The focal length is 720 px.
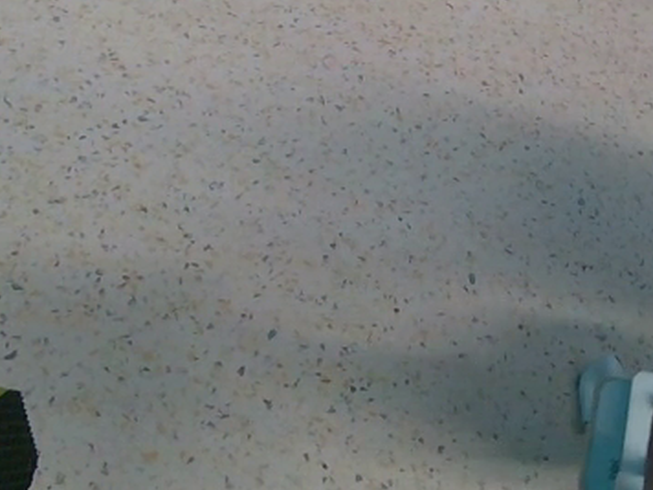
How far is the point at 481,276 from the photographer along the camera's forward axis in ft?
1.061

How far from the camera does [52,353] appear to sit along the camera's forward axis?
0.860 feet

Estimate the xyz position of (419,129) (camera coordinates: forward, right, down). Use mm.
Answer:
(358, 47, -59)

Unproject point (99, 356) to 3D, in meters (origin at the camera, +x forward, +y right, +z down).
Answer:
(0.265, -0.081, 0.039)

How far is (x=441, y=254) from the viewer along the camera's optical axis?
12.73 inches

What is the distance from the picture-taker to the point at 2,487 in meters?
0.092

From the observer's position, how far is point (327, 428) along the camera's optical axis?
0.273 metres

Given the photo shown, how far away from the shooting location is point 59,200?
291 mm

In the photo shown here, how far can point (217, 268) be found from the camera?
0.962 ft

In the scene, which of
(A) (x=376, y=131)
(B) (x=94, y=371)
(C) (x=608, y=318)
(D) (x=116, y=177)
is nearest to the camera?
(B) (x=94, y=371)

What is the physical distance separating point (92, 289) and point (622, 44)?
1.160ft

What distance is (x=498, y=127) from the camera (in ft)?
1.224

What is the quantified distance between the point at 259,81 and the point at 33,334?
6.16 inches

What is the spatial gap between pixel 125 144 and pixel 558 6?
0.292 metres

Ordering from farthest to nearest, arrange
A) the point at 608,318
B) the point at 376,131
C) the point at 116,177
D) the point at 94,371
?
1. the point at 376,131
2. the point at 608,318
3. the point at 116,177
4. the point at 94,371

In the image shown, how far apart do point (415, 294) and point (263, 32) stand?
0.159m

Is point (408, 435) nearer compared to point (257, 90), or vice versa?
point (408, 435)

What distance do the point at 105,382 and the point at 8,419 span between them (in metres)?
0.176

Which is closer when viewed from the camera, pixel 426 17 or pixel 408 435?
pixel 408 435

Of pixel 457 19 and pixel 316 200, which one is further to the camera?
pixel 457 19

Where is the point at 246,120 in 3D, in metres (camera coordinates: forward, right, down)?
(0.333, -0.037, -0.059)

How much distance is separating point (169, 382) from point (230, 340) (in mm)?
27

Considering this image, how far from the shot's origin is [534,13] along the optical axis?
43.1cm
